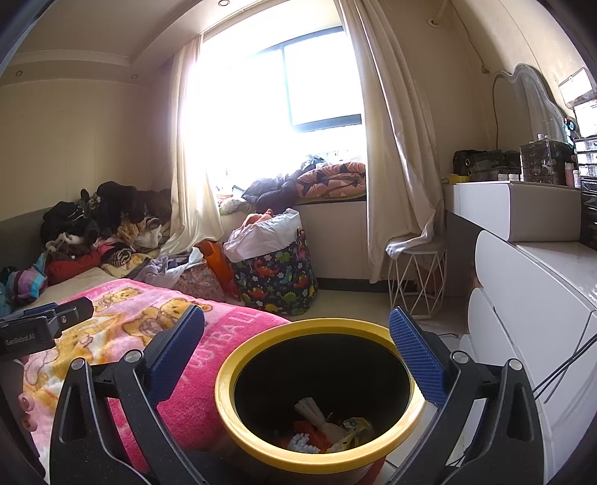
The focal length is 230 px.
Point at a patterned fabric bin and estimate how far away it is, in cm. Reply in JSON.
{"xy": [278, 282], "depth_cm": 132.4}
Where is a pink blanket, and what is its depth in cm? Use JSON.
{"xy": [131, 312], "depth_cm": 49.4}
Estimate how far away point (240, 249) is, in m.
1.287
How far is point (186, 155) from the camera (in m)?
1.706
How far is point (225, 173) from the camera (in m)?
2.404
